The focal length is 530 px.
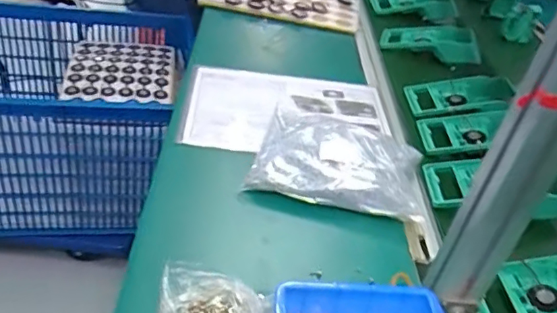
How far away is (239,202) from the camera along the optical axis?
62.6 cm

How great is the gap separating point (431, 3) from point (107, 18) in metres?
0.833

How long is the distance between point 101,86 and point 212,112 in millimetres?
546

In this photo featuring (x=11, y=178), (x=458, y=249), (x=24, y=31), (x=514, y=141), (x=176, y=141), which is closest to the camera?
(x=514, y=141)

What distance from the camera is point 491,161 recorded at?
1.457 feet

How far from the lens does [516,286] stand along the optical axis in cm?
57.0

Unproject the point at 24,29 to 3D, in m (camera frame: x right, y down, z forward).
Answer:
(-0.644, -0.323, 1.334)

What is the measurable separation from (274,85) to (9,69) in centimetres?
95.0

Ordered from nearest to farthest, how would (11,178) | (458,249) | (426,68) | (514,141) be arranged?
(514,141) → (458,249) → (426,68) → (11,178)

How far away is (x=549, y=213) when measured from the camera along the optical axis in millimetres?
670

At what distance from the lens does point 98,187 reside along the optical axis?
1.220 meters

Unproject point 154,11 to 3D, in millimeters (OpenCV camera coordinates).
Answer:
(-355, -416, 1504)

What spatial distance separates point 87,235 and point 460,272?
1.031 m

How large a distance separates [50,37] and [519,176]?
128.8 centimetres

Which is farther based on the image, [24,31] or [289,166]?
[24,31]

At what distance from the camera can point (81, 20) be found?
4.608 feet

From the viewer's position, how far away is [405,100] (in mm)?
874

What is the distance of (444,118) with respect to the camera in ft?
2.694

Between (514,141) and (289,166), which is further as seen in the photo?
(289,166)

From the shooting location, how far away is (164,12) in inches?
58.15

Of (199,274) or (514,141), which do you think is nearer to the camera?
(514,141)

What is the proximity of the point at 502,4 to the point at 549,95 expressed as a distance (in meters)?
0.997

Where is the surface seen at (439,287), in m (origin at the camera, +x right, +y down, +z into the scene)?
(0.153, 0.125, 0.509)
